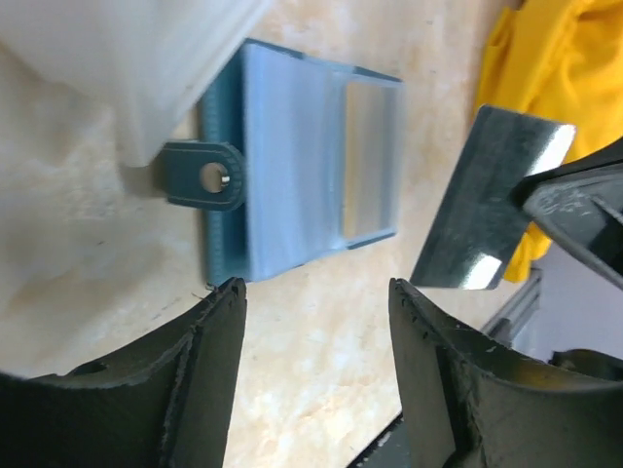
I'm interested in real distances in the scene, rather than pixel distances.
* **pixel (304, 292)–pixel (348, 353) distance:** 7 centimeters.
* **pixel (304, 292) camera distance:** 23 centimeters.
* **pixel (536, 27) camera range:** 36 centimeters.
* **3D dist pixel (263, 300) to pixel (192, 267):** 5 centimeters.
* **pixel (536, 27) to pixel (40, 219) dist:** 41 centimeters.
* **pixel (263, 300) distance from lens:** 21 centimeters.
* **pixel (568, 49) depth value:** 37 centimeters.
